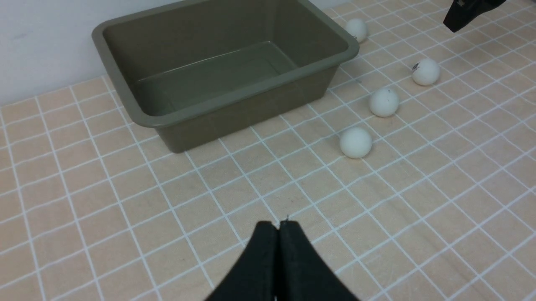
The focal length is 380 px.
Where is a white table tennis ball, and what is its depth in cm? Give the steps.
Pixel: (425, 75)
Edge pixels: (418, 62), (433, 82)
Size in pixels = √((433 - 418)² + (82 - 62)²) = 25 px
Physical size ≈ 4.1 cm
Depth = focal length × physical size / size in pixels = 380 × 4.1 / 25 = 62.3 cm
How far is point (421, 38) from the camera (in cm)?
71.1
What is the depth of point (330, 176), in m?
0.480
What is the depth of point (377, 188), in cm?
46.9
